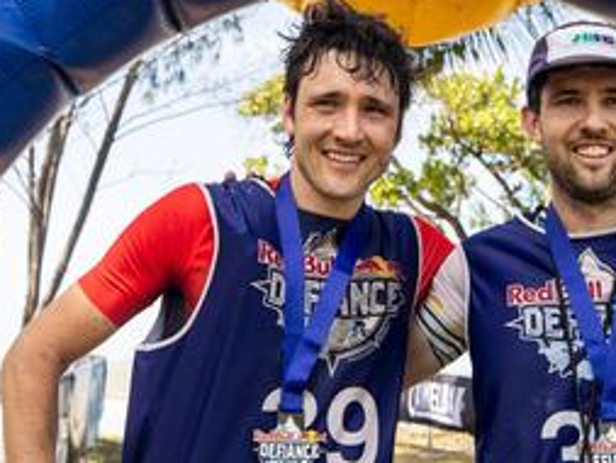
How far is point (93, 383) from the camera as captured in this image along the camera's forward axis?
14.8 metres

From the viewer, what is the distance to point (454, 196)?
20192 millimetres

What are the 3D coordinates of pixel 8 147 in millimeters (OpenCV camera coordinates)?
(-846, -239, 3482)

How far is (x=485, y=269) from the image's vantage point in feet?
9.22

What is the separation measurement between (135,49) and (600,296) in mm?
1621

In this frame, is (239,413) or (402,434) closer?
(239,413)

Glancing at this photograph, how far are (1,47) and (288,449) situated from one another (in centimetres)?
147

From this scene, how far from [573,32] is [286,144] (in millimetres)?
747

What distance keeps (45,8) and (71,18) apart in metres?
0.08

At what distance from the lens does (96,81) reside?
360cm

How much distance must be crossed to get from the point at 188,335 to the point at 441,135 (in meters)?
17.4

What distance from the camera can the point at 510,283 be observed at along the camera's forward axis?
2755 millimetres

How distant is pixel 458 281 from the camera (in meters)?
2.86

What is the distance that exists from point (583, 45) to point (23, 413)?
146 cm

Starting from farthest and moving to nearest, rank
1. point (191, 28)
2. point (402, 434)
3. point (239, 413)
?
point (402, 434) > point (191, 28) > point (239, 413)

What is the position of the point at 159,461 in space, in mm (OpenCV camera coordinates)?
(-321, 499, 2676)

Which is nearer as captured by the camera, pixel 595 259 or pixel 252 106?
pixel 595 259

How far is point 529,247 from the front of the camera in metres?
2.78

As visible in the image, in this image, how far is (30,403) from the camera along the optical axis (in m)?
2.64

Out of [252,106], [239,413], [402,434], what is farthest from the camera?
[402,434]

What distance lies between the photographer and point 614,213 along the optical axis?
276cm

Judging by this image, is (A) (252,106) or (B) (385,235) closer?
(B) (385,235)

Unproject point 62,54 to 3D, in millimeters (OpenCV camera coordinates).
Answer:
(-689, -496, 3439)
